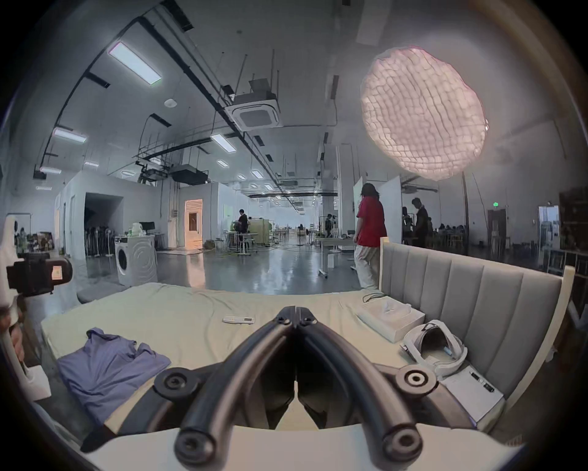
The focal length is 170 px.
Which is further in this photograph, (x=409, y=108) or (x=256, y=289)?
(x=256, y=289)

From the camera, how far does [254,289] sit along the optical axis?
105.06 inches

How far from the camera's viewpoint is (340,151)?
19.610ft

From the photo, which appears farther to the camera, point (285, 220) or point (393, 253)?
point (285, 220)

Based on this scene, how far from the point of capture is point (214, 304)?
0.935m

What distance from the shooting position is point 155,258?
2.383m

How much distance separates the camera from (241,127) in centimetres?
338.7

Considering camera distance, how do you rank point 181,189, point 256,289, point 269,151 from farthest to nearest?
point 269,151 > point 181,189 > point 256,289

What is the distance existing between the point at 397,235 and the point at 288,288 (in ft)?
6.619

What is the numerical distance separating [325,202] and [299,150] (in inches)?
117.46

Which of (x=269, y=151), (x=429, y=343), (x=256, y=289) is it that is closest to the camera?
(x=429, y=343)

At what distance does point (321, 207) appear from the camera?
7.344m

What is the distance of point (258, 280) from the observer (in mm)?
3152

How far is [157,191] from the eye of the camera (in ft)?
20.210

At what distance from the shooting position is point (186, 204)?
6985 millimetres

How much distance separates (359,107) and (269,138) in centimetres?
407.0

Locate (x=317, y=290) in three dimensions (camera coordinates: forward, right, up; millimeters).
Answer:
(2574, 358, -838)

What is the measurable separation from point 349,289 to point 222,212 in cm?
632.5

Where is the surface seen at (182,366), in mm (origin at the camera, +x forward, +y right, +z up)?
(396, -375, -439)

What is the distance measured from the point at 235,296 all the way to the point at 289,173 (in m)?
7.636

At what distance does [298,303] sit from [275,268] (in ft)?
10.181

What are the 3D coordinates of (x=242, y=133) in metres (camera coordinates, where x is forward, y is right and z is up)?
(4.452, -1.536, 3.027)

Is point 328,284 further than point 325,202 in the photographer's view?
No
